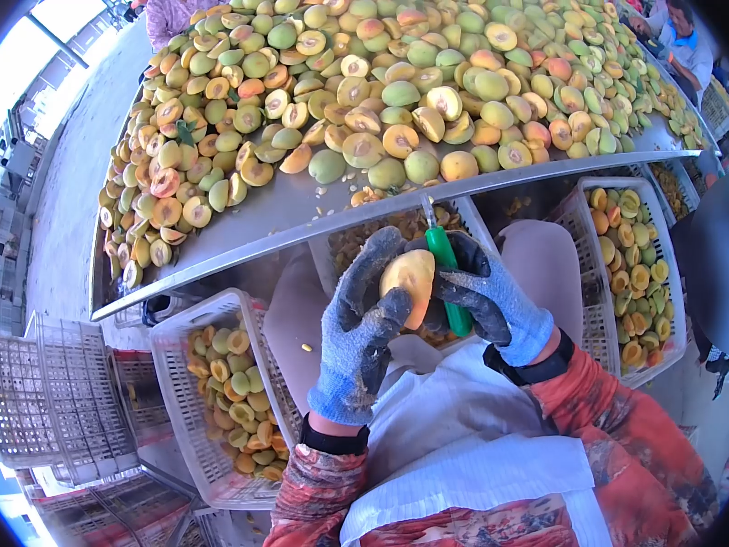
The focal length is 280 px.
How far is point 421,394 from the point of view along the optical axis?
35.0cm

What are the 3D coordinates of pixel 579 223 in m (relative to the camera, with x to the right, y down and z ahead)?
(0.553, -0.132, 0.554)

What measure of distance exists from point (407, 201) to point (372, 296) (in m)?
0.20

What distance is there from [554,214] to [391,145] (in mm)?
605

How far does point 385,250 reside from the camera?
0.23m

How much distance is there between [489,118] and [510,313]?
366 millimetres

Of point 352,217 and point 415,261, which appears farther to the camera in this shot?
point 352,217

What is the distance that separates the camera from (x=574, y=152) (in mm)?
401

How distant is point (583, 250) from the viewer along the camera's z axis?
0.56 metres

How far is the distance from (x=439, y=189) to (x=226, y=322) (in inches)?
26.06

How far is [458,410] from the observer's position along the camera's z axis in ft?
0.97

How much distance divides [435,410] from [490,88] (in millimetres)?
538

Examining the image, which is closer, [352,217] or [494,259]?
[494,259]

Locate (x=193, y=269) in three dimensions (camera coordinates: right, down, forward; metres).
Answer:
(-0.295, -0.008, 0.420)

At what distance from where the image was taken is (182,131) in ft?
1.47

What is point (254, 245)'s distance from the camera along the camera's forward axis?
401mm

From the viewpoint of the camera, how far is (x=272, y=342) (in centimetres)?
48.0

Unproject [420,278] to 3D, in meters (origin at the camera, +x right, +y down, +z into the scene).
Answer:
(0.043, 0.004, 0.213)

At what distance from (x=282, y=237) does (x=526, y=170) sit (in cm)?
39.5

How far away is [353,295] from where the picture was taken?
231 mm
